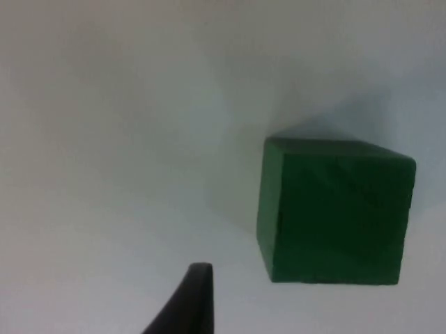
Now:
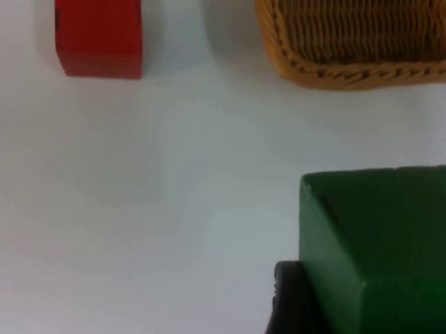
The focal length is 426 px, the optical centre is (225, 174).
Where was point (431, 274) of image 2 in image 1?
on the gripper
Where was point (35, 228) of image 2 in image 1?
[134, 222]
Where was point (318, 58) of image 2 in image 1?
out of view
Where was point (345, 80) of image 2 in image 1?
out of view
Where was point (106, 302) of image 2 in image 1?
[244, 302]
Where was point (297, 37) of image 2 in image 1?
out of view
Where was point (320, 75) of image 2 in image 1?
out of view
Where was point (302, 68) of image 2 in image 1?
out of view
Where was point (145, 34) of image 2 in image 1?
out of view
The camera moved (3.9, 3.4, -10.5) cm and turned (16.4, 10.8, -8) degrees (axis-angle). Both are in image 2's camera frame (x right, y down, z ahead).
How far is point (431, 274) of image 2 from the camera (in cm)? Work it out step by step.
Same point in image 1: it moves with the camera, so can't triangulate
Estimated depth ≈ 7.1 cm
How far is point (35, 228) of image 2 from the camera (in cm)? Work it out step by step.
Same point in image 1: (134, 222)
Lens distortion: small
With the camera's turn undone = (134, 222) rotated by (-16.4, -10.8, 8) degrees = (18, 339)
Shift in y = 339 − 228 = 111 px
Pixels from centre = 339 − 174 = 165 px
Depth = (focal length × move down − pixels from centre × move ahead) ÷ shift = (426 × 3.4 − 165 × (-10.5)) ÷ 111 = (1448.4 − (-1732.5)) ÷ 111 = 3180.9 ÷ 111 = 28.7 cm
